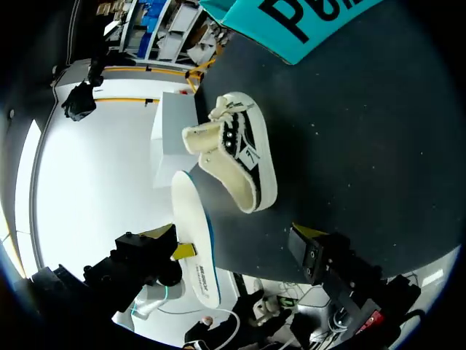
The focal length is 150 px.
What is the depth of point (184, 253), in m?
0.20
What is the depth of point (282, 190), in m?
0.26
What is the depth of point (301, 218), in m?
0.23
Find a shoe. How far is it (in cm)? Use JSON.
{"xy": [231, 142], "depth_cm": 24.5}
